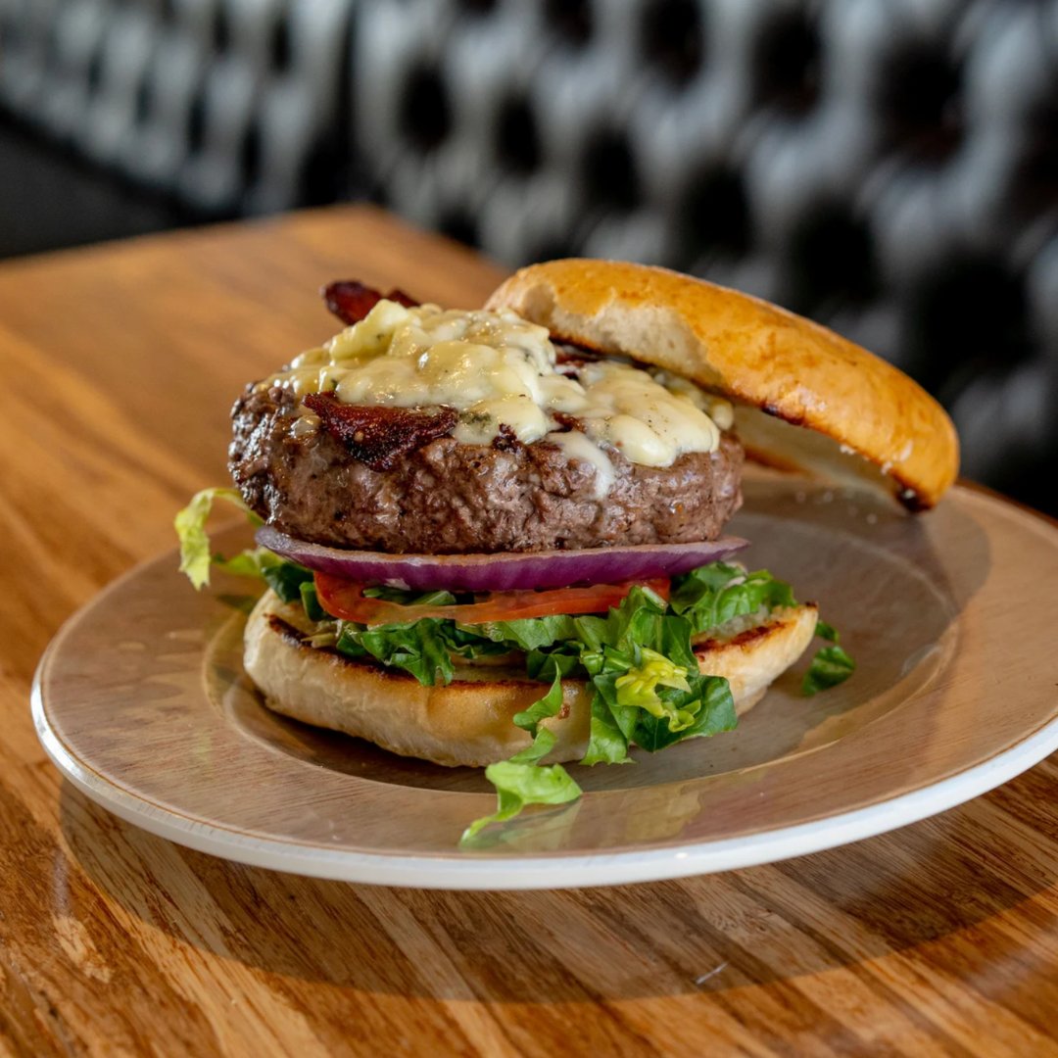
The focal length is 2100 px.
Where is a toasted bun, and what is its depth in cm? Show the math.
Position in the image: (473, 689)
Opposite edges: (265, 697), (798, 655)
Apparent span = √((798 - 265)² + (697 - 655)²) = 535 px
Real span ≈ 10.9 cm
Distance from the camera = focal length · real span / apparent span = 2100 · 10.9 / 535 = 42.8 cm
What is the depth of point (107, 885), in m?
0.39
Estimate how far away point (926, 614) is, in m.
0.47
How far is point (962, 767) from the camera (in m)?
0.37
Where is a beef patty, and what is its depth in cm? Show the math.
Position in the image: (465, 489)
Opposite edges: (228, 467), (732, 510)
Apparent span = √((732 - 228)² + (510 - 467)²) = 506 px
Real span ≈ 10.2 cm
Distance from the camera = focal length · real span / apparent span = 2100 · 10.2 / 506 = 42.3 cm
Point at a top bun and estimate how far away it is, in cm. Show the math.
Position in the image: (752, 370)
Opposite edges: (524, 268), (955, 462)
Apparent span = √((955 - 524)² + (462 - 268)²) = 473 px
Real span ≈ 10.0 cm
Distance from the camera = focal length · real span / apparent span = 2100 · 10.0 / 473 = 44.4 cm
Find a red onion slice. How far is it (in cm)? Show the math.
Position in the image: (499, 564)
Opposite edges: (257, 539), (748, 543)
Apparent span = √((748 - 257)² + (543 - 539)²) = 491 px
Real span ≈ 9.9 cm
Distance from the camera = focal length · real span / apparent span = 2100 · 9.9 / 491 = 42.3 cm
